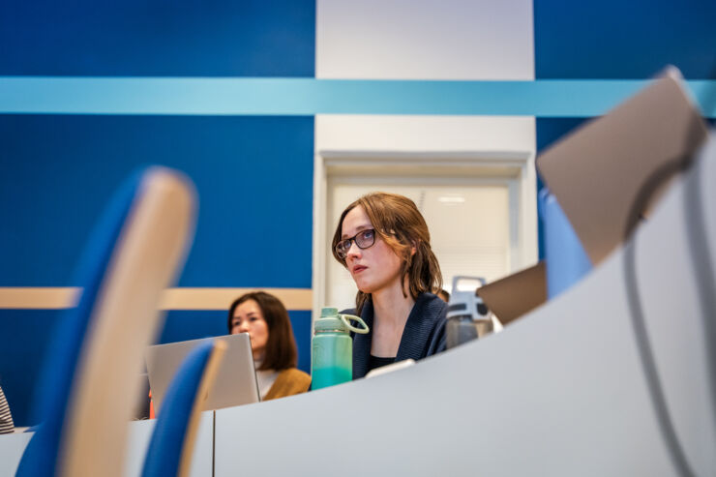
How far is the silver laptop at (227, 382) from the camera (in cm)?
153.2
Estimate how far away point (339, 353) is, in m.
1.310
